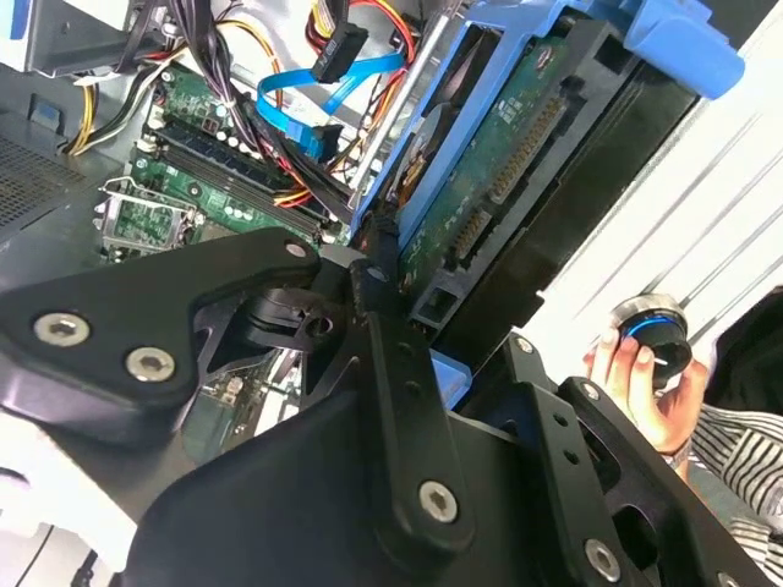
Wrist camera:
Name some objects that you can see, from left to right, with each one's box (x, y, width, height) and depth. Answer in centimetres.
black cable bundle: [88, 67, 67, 75], 35.2 cm
green motherboard: [103, 65, 220, 198], 38.2 cm
black cable bundle: [115, 0, 44, 73], 27.2 cm
black cable bundle: [168, 0, 95, 153], 23.5 cm
black cable bundle: [245, 104, 106, 120], 31.2 cm
green motherboard: [400, 38, 168, 257], 10.6 cm

